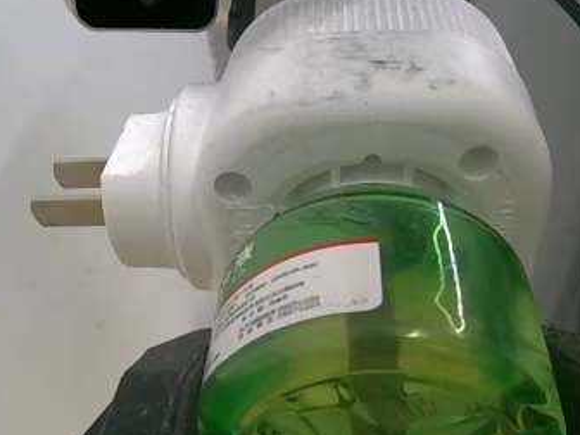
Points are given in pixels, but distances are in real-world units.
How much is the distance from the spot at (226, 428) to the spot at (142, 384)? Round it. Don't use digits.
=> One centimetre
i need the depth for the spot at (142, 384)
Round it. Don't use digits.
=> Eight centimetres
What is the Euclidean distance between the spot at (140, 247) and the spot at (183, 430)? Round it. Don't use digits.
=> Five centimetres
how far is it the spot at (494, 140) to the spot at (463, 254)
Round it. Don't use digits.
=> Two centimetres
